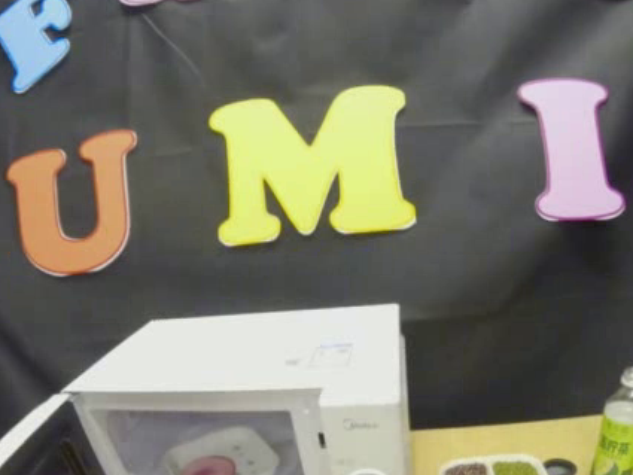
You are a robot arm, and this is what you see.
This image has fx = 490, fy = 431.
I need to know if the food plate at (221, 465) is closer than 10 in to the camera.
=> no
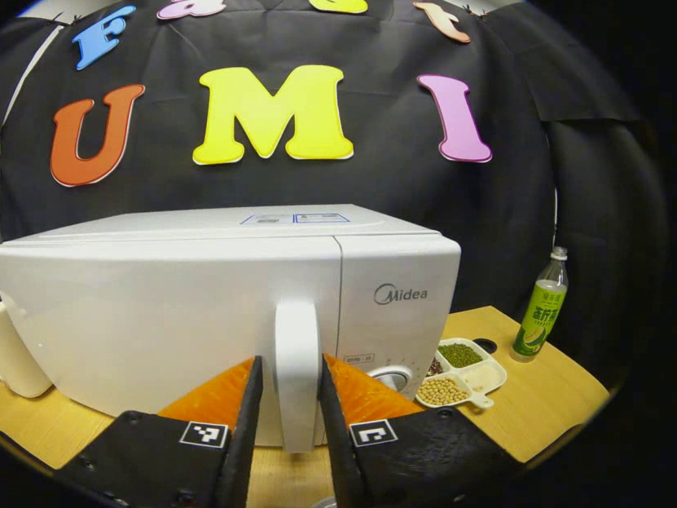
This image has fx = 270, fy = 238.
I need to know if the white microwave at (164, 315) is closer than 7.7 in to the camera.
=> yes
